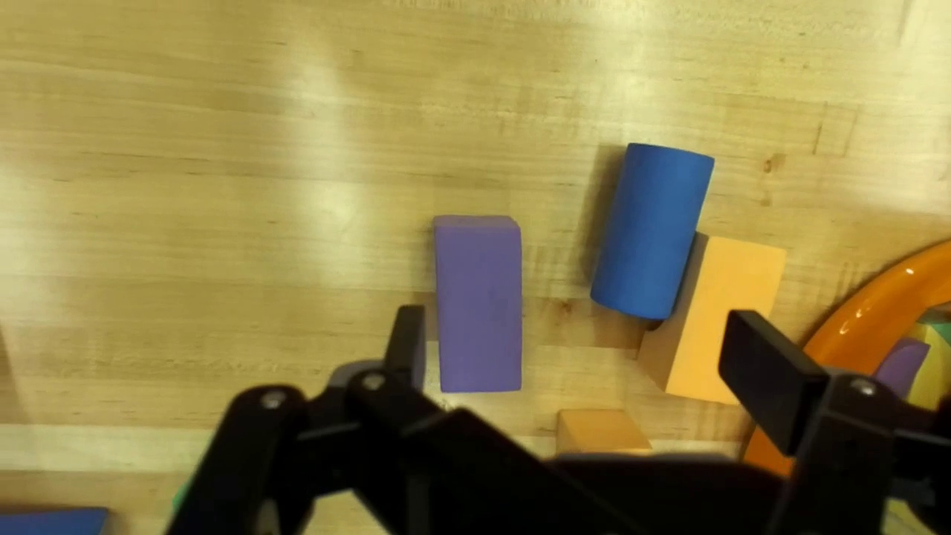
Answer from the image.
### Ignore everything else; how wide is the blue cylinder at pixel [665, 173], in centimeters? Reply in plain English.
The blue cylinder at pixel [665, 173] is roughly 3.7 cm across.

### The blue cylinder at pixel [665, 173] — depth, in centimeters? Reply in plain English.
The blue cylinder at pixel [665, 173] sits 23.2 cm from the camera.

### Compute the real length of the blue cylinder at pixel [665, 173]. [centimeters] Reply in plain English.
The length of the blue cylinder at pixel [665, 173] is about 7.4 cm.

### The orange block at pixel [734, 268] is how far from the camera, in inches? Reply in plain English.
From the lens, the orange block at pixel [734, 268] is about 9.5 in away.

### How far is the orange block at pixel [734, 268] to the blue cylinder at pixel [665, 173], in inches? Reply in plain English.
The distance from the orange block at pixel [734, 268] to the blue cylinder at pixel [665, 173] is 2.1 in.

